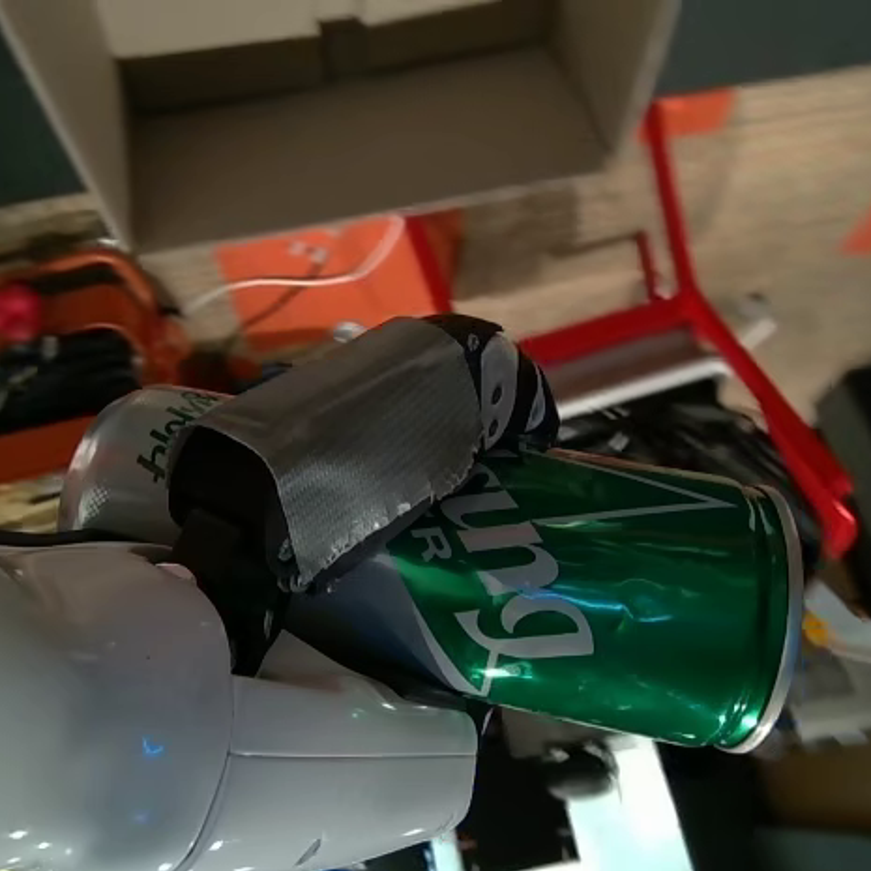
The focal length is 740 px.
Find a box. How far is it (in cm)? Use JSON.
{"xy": [251, 122], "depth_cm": 35.2}
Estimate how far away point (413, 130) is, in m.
0.349
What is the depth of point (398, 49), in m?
0.355
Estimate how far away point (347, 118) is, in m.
0.352
